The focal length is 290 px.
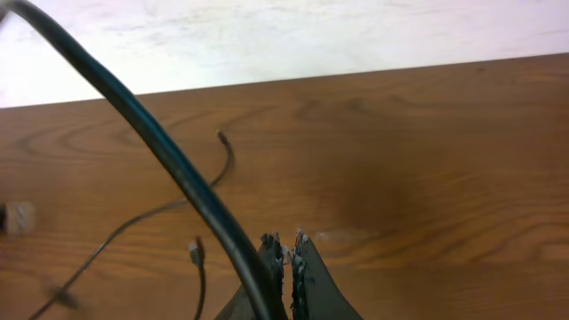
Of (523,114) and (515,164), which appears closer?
(515,164)

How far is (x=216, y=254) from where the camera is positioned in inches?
15.33

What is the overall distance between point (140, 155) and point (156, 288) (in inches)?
9.00

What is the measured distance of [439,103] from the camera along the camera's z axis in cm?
48.4

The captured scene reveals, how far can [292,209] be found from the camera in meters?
0.412

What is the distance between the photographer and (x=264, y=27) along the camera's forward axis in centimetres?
46.7

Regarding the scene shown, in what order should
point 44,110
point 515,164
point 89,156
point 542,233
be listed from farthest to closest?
point 44,110, point 89,156, point 515,164, point 542,233

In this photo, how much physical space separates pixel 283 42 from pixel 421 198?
332 millimetres

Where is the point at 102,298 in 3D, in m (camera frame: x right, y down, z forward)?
(-0.235, 0.184, 0.375)

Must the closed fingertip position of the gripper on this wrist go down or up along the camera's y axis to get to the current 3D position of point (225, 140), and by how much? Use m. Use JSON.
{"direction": "up", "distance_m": 0.066}

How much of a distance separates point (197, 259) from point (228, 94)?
0.306 metres

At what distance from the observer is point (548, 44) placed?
0.500 meters

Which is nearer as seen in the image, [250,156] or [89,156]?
[250,156]

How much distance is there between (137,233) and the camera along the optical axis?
418mm

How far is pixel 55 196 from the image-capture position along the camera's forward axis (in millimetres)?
469

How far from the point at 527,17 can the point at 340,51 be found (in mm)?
298

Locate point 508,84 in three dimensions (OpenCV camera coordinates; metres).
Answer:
(0.391, -0.128, 0.490)

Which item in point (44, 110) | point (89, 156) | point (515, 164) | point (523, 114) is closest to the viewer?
point (515, 164)

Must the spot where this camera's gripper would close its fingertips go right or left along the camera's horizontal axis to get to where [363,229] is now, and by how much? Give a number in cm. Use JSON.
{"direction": "right", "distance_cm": 10.9}

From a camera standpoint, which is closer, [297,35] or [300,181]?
[300,181]

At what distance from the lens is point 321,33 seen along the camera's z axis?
0.478 m

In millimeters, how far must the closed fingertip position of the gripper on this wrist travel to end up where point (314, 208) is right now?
320

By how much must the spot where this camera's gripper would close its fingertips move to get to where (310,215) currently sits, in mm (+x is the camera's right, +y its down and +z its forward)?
(41, 45, 310)

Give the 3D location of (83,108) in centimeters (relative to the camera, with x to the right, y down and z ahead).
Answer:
(-40.1, -10.0, 57.7)

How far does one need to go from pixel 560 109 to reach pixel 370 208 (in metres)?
0.352

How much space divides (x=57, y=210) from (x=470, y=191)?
0.623 metres

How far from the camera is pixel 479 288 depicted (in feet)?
1.092
